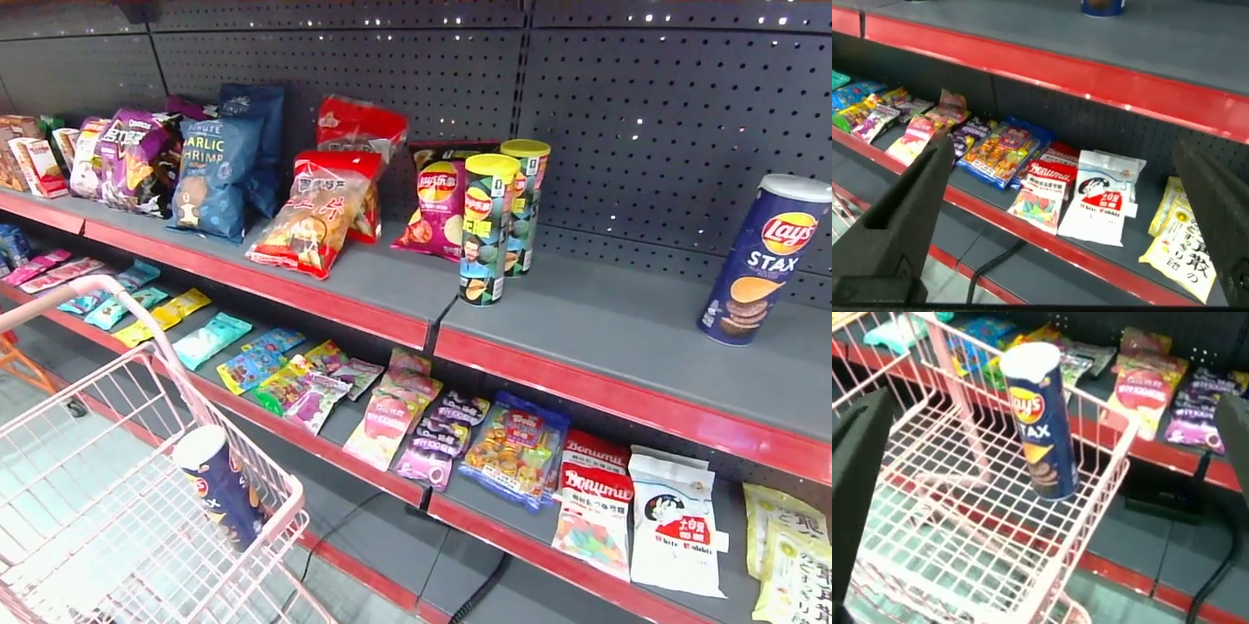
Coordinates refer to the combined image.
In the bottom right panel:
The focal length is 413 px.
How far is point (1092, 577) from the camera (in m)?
1.078
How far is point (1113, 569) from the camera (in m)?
1.020
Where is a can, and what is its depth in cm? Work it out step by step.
Location: (1041, 437)
Edge pixels: (1016, 424), (1067, 418)
Size in pixels = √((1067 − 1016)² + (424 − 418)²) = 51 px
Physical size ≈ 5.8 cm
Distance from the camera = focal length × physical size / size in pixels = 413 × 5.8 / 51 = 47.0 cm
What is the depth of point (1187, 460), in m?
0.741
